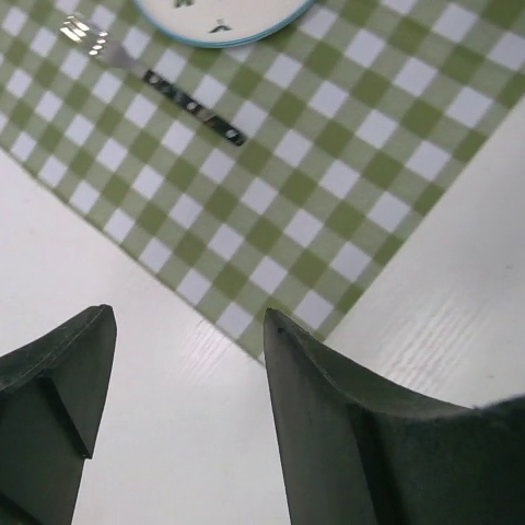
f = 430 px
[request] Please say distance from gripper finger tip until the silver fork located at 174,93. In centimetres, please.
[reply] 30.1
